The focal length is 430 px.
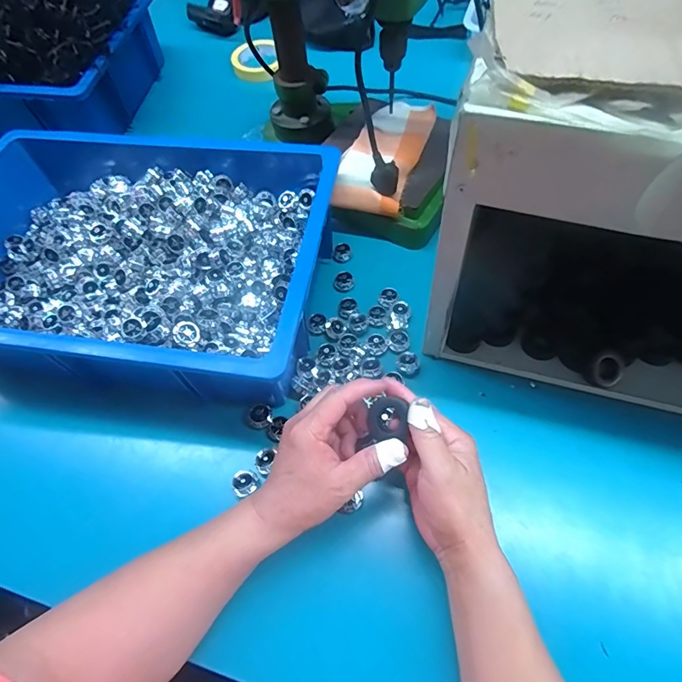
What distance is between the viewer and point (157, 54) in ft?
2.601

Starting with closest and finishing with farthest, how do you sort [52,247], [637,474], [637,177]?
[637,177]
[637,474]
[52,247]

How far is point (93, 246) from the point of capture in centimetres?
52.5

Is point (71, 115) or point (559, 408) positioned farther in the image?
point (71, 115)

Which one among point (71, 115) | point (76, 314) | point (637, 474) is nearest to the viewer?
point (637, 474)

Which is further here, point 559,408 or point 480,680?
point 559,408

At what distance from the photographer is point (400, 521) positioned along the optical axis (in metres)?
0.400

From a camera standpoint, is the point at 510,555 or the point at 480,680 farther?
the point at 510,555

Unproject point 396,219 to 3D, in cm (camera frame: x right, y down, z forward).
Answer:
(7.0, -15.3, 54.1)

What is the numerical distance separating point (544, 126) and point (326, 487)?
274 millimetres

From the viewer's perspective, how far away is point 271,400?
0.451m

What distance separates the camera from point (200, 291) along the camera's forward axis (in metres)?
0.481

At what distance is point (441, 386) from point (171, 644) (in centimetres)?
32.3

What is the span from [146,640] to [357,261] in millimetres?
432

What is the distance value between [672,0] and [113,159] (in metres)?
0.609

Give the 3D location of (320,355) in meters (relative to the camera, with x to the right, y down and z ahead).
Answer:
(-0.022, 0.015, 0.471)

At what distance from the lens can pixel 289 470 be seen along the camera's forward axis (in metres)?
0.328

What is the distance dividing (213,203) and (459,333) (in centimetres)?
32.3

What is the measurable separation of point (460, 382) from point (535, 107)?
11.02 inches

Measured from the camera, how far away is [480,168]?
0.886 feet

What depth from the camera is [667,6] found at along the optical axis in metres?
0.279

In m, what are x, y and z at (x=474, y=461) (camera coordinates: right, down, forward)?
(0.103, 0.093, 0.329)

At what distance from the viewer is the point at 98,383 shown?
0.473m
